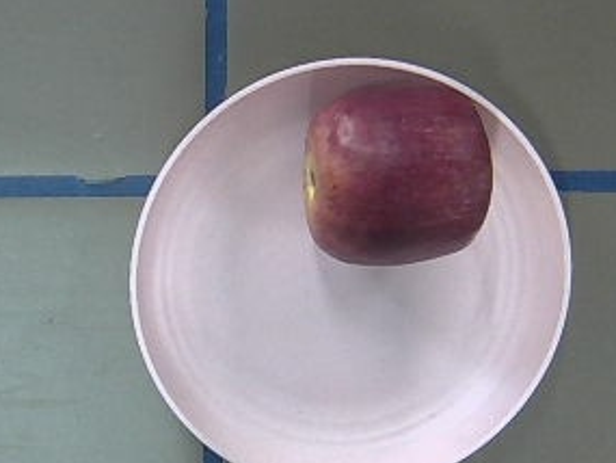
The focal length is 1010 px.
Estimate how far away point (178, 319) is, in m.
0.465
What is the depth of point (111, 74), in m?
0.458
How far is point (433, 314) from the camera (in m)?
0.473
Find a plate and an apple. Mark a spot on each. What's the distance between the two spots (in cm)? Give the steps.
Plate: at (329, 377), depth ≈ 47.8 cm
Apple: at (398, 156), depth ≈ 38.6 cm
Difference in the image plane ≈ 9.0 cm
Depth difference = 47.8 − 38.6 = 9.2 cm
Straight-line distance = √(difference in the image plane² + depth difference²) = √(9.0² + 9.2²) = 12.9 cm
